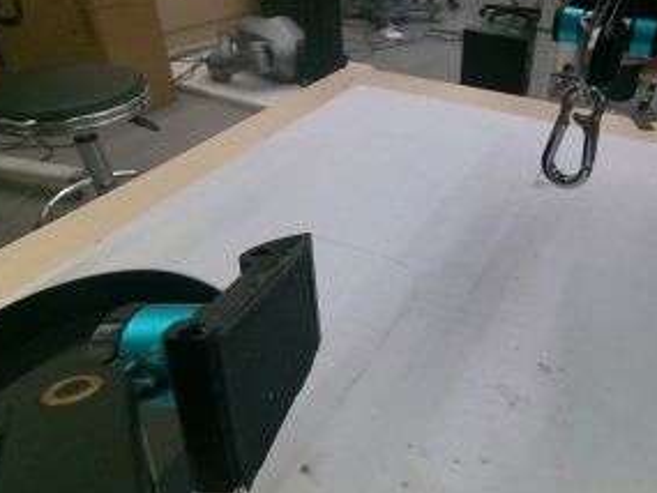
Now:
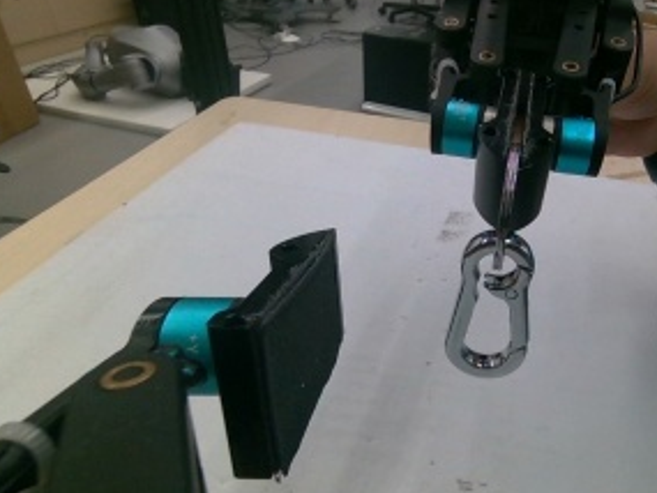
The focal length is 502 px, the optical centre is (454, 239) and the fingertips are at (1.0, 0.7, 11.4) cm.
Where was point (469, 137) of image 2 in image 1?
[575, 29]
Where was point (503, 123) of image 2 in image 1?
[597, 15]
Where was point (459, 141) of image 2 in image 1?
[569, 32]
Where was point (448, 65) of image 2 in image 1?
out of view
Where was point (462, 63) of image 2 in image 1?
out of view
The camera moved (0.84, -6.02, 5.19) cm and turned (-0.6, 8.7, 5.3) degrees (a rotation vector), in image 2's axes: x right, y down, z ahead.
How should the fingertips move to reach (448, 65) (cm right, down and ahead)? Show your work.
Match in image 1: out of view, so can't triangulate
Estimated depth ≈ 15.7 cm
Right of the camera = (x - centre x) * depth / focal length = (448 - 454) * 15.7 / 502 = -0.2 cm
Down from the camera = (y - centre y) * depth / focal length = (65 - 239) * 15.7 / 502 = -5.4 cm
From the fingertips = (right, down, depth) - fingertips = (-0.2, -5.4, 15.7) - (1.0, 0.7, 11.4) = (-1.2, -6.1, 4.3) cm
Would closing now pinch that exact spot? no
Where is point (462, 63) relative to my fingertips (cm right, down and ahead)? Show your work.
Match in image 1: out of view, so can't triangulate
Estimated depth ≈ 16.0 cm
Right of the camera = (x - centre x) * depth / focal length = (462 - 454) * 16.0 / 502 = 0.3 cm
Down from the camera = (y - centre y) * depth / focal length = (63 - 239) * 16.0 / 502 = -5.6 cm
From the fingertips = (right, down, depth) - fingertips = (0.3, -5.6, 16.0) - (1.0, 0.7, 11.4) = (-0.7, -6.3, 4.6) cm
Would closing now pinch that exact spot? no
